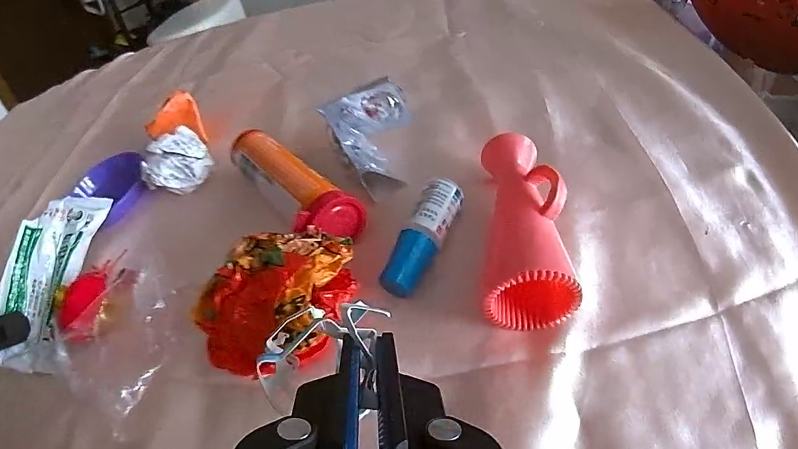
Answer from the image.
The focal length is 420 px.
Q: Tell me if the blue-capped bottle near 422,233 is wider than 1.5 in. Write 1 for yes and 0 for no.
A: 0
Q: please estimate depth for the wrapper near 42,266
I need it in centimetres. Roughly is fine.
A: Looks like 20 cm.
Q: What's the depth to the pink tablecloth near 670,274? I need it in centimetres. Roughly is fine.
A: That's 15 cm.
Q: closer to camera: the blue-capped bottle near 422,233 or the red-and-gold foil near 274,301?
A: Closer: the red-and-gold foil
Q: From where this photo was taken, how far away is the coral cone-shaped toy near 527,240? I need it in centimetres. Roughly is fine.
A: Somewhere near 14 cm.
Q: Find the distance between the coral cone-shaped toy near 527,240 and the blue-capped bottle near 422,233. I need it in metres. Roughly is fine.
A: Roughly 0.05 m in a straight line.
